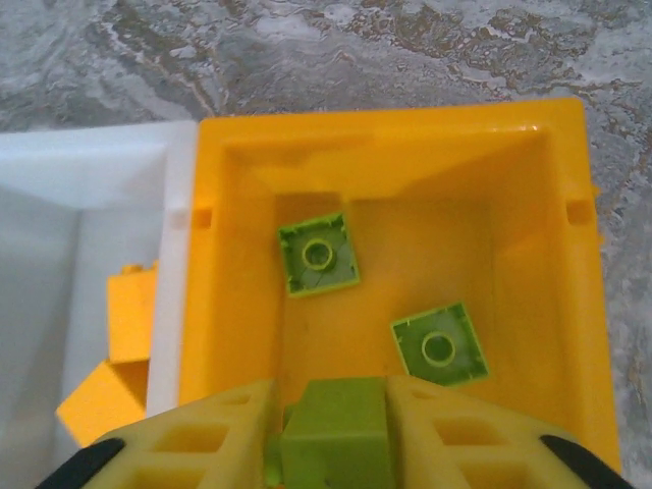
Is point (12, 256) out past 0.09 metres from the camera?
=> yes
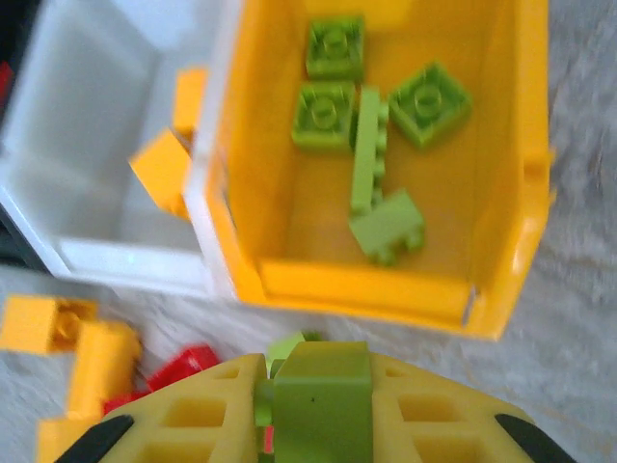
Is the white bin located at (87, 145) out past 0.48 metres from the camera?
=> no
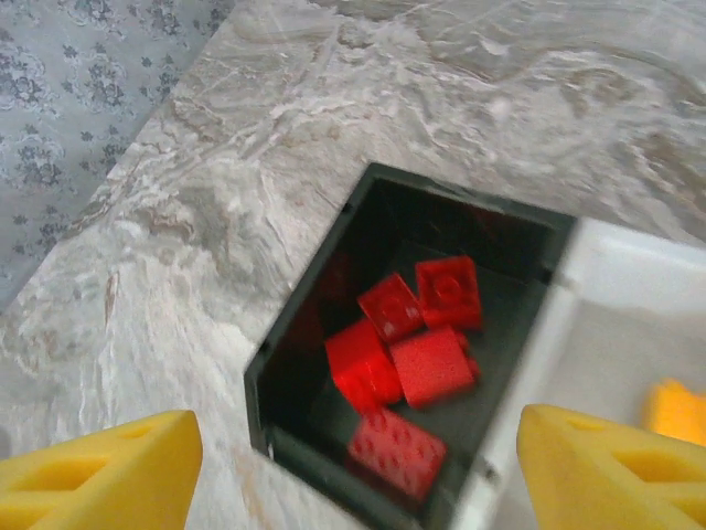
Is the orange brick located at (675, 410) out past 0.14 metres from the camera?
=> yes
